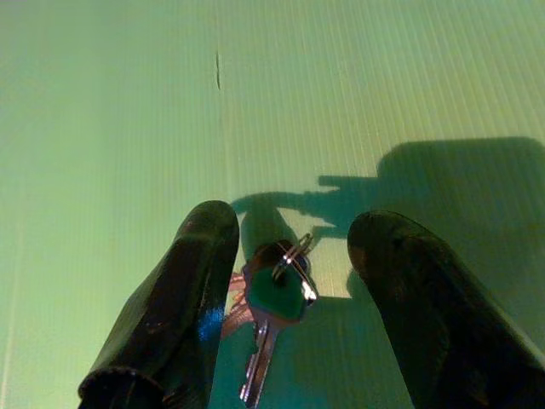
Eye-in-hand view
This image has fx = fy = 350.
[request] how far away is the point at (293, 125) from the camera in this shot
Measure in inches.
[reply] 5.3
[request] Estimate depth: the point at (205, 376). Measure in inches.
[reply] 2.7
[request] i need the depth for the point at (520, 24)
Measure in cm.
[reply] 11.5
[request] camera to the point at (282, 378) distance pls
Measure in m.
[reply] 0.109
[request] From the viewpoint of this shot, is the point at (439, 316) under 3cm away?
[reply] No.
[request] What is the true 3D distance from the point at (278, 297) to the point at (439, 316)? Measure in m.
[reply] 0.052
